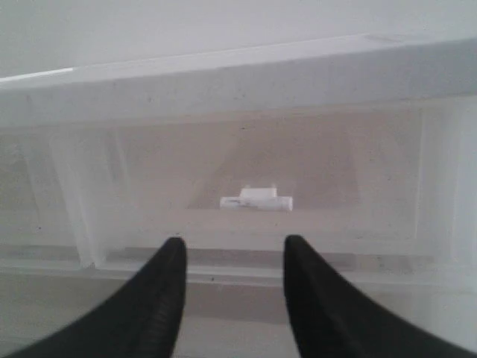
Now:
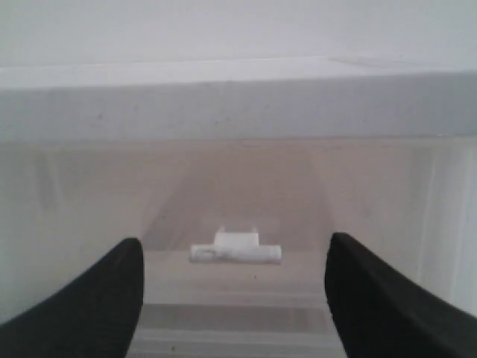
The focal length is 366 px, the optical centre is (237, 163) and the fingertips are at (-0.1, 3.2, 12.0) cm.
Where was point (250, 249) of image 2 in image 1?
[268, 199]
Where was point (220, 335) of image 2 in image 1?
[250, 272]
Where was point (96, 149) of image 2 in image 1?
[148, 125]
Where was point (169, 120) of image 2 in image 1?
[200, 98]
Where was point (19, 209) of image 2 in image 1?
[95, 173]
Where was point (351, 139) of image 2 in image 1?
[346, 105]
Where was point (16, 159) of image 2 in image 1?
[90, 135]
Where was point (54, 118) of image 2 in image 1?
[115, 102]
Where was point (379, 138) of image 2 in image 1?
[370, 103]
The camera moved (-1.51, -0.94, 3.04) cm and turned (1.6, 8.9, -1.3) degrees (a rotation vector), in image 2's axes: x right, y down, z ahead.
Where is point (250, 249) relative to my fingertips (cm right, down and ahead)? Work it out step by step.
Same point in image 1: (268, 199)
Lens distortion: small
With the camera's turn undone = (268, 199) rotated by (-1.6, -8.9, 1.3) degrees = (210, 209)
Shift in x = 210 - 250 = -40 px
Pixels from centre = 210 - 237 = -27 px
Depth = (focal length * move right - pixels from centre * move ahead) / shift = (366 * (-1.51) - (-27) * 3.04) / (-40) = (-552.66 - (-82.08)) / (-40) = -470.58 / (-40) = 11.8 cm
Right of the camera = (x - centre x) * depth / focal length = (250 - 237) * 11.8 / 366 = 0.4 cm
Down from the camera = (y - centre y) * depth / focal length = (249 - 163) * 11.8 / 366 = 2.8 cm
Offset = (right, down, depth) - fingertips = (0.4, 2.8, 11.8) - (-0.1, 3.2, 12.0) = (0.5, -0.4, -0.2) cm
If I closed now, would that point be between the fingertips? yes
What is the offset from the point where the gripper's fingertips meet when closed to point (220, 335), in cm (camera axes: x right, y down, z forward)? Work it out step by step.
Same point in image 1: (250, 272)
Lens distortion: small
With the camera's turn undone = (250, 272) rotated by (-1.6, -8.9, 1.3) degrees = (190, 284)
Shift in y = 284 - 335 = -51 px
Pixels from centre = 284 - 163 = 121 px
Depth = (focal length * move down - pixels from centre * move ahead) / shift = (366 * (-0.94) - 121 * 3.04) / (-51) = (-344.04 - 367.84) / (-51) = -711.88 / (-51) = 14.0 cm
Right of the camera = (x - centre x) * depth / focal length = (220 - 237) * 14.0 / 366 = -0.7 cm
Down from the camera = (y - centre y) * depth / focal length = (335 - 163) * 14.0 / 366 = 6.6 cm
Offset = (right, down, depth) - fingertips = (-0.7, 6.6, 14.0) - (-0.1, 3.2, 12.0) = (-0.6, 3.4, 2.0) cm
If I closed now, would that point be between the fingertips? no
